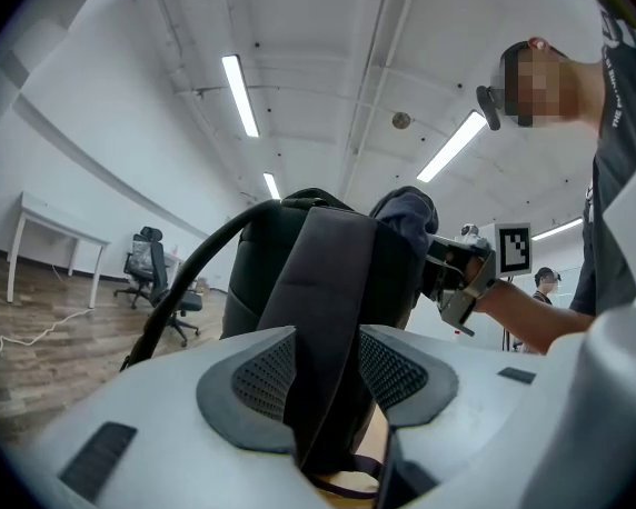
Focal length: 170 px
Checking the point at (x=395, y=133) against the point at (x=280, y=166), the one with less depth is the point at (x=395, y=133).
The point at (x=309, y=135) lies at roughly 264 centimeters from the camera.
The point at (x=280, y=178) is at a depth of 411 centimeters.
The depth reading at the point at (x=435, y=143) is 211 centimeters.
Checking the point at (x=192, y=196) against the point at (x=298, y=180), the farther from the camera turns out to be the point at (x=298, y=180).
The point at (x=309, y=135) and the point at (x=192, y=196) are 271 centimeters apart.
